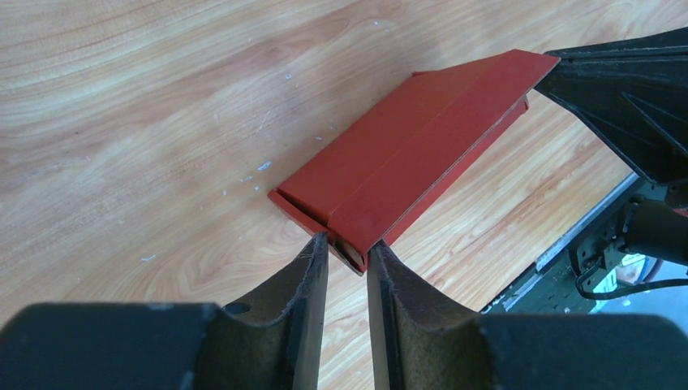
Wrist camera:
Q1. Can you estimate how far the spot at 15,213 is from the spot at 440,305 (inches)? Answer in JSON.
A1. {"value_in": 7}

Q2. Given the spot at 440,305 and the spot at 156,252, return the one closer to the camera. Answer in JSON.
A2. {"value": "spot at 440,305"}

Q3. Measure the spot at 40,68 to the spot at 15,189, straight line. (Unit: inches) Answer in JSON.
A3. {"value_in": 2}

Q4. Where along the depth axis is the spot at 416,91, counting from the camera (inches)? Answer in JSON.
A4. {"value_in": 8}

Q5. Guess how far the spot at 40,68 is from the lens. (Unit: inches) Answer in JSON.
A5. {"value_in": 6}

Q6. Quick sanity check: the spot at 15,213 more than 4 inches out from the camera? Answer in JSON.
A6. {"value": true}

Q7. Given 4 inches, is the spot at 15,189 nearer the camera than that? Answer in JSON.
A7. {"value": false}

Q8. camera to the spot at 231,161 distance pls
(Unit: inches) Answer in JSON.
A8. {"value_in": 8}

